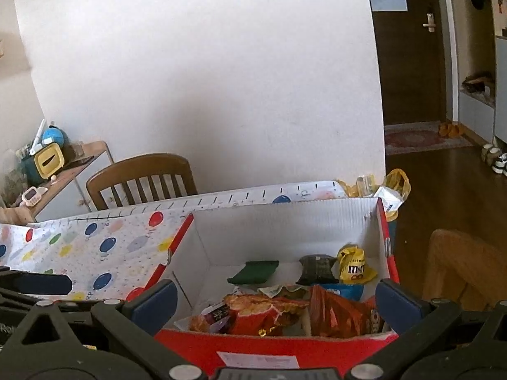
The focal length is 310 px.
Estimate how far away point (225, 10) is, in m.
1.02
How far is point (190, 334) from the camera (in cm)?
25.9
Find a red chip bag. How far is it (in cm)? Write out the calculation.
Pixel: (258, 315)
Endpoints: (231, 313), (299, 318)
Apparent size = √((299 - 231)² + (318 - 313)²) = 68 px
Real size ≈ 7.4 cm
Depth = focal length × real size / apparent size = 310 × 7.4 / 68 = 33.7 cm
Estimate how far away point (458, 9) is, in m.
1.95
